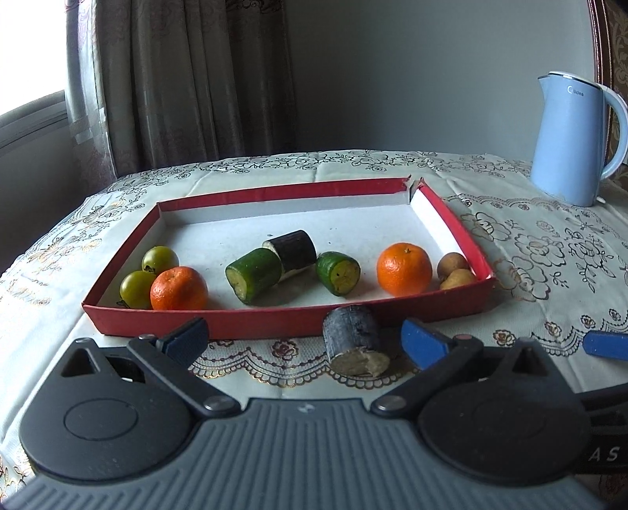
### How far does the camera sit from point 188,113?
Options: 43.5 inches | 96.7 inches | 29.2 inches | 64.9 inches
29.2 inches

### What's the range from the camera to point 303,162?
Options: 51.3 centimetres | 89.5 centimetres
51.3 centimetres

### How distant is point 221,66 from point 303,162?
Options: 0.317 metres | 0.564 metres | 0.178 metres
0.564 metres

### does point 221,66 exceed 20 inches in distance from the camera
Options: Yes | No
Yes

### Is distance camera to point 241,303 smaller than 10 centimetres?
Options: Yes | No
No

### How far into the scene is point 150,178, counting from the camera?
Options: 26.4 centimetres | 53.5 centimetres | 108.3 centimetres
53.5 centimetres

